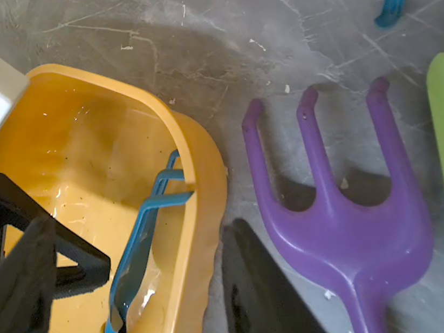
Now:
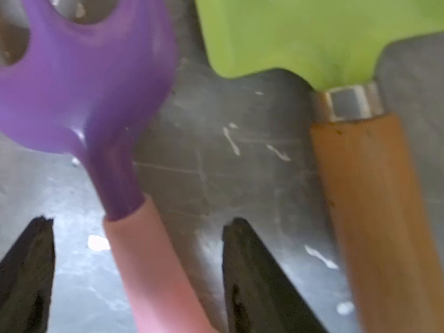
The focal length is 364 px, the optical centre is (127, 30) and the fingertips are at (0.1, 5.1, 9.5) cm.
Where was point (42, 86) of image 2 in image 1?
[323, 236]
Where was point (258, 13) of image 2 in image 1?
out of view
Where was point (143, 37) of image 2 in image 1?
[408, 230]
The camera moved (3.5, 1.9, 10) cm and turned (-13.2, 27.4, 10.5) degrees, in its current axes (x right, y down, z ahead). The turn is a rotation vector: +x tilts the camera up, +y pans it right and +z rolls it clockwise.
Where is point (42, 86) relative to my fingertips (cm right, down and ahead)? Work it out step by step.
Same point in image 1: (323, 236)
Lens distortion: small
Without the rotation = (323, 236) rotated by (13.2, -27.4, -10.5) degrees = (146, 101)
Shift in x = 146 - 42 = 104 px
Pixels from centre = 146 - 127 = 19 px
Depth = (focal length * move right - pixels from centre * move ahead) / shift = (364 * 3.5 - 19 * 10) / 104 = (1274 - 190) / 104 = 1084 / 104 = 10.4 cm
Right of the camera = (x - centre x) * depth / focal length = (42 - 127) * 10.4 / 364 = -2.4 cm
Down from the camera = (y - centre y) * depth / focal length = (86 - 30) * 10.4 / 364 = 1.6 cm
From the fingertips = (right, down, depth) - fingertips = (-2.4, 1.6, 10.4) - (0.1, 5.1, 9.5) = (-2.5, -3.5, 0.9) cm
Between the fingers? no
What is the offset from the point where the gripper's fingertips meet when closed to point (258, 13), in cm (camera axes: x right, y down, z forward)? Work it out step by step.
Same point in image 1: out of view, so can't triangulate
Depth: about 11.4 cm
Right of the camera = (x - centre x) * depth / focal length = (258 - 127) * 11.4 / 364 = 4.1 cm
Down from the camera = (y - centre y) * depth / focal length = (13 - 30) * 11.4 / 364 = -0.5 cm
From the fingertips = (right, down, depth) - fingertips = (4.1, -0.5, 11.4) - (0.1, 5.1, 9.5) = (4.0, -5.6, 1.9) cm
Between the fingers? no
